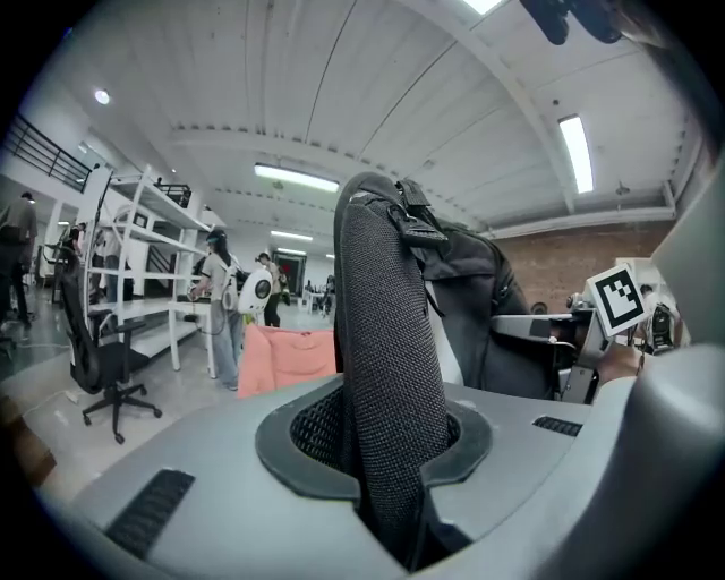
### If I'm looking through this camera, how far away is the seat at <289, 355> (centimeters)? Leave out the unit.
83

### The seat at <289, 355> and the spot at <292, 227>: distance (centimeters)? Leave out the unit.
533

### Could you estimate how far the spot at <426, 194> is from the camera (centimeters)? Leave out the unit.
269

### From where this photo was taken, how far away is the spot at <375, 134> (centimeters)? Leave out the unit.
162

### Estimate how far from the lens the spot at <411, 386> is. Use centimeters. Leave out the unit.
8

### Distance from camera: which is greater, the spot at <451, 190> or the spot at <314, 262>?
spot at <314, 262>

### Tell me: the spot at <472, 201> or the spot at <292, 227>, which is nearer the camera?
spot at <472, 201>

